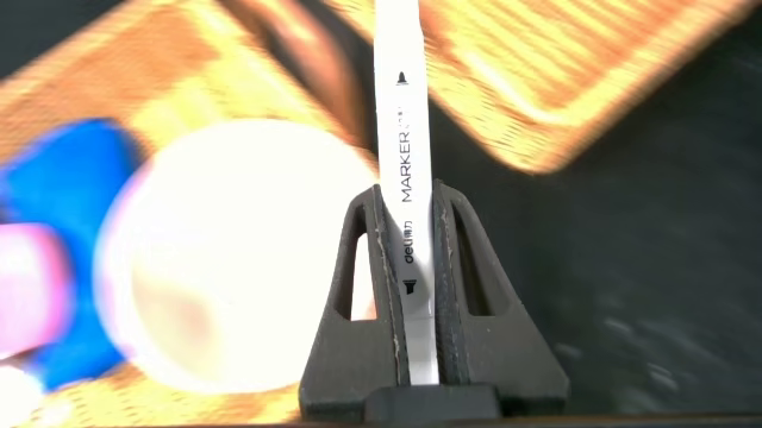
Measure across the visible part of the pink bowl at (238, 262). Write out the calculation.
Physical span ≈ 15.1 cm
Edge pixels: (170, 385), (270, 120)
Apparent span = √((270 - 170)² + (385 - 120)²) = 283 px
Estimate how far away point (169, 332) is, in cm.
20.8
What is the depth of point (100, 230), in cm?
25.6
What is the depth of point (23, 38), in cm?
37.4
